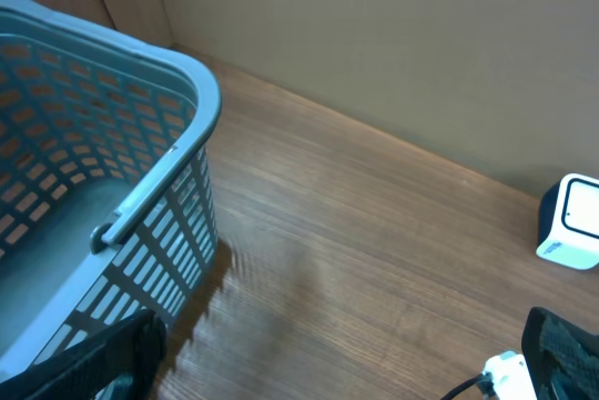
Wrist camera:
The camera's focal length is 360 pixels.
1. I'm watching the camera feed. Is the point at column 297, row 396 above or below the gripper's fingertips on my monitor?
Below
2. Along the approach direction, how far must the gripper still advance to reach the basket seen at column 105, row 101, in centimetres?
31.9 cm
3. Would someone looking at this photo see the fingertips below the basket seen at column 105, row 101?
Yes
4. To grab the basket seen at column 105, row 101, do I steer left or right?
Left
